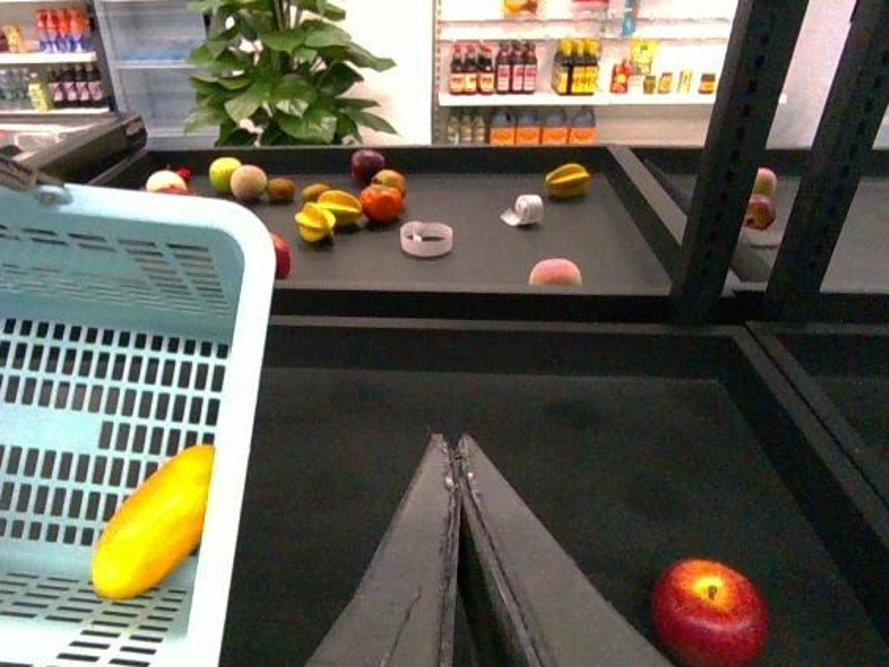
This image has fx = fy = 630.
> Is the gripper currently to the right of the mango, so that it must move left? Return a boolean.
true
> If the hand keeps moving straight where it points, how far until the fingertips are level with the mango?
214 millimeters
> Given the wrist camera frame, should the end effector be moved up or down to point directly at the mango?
down
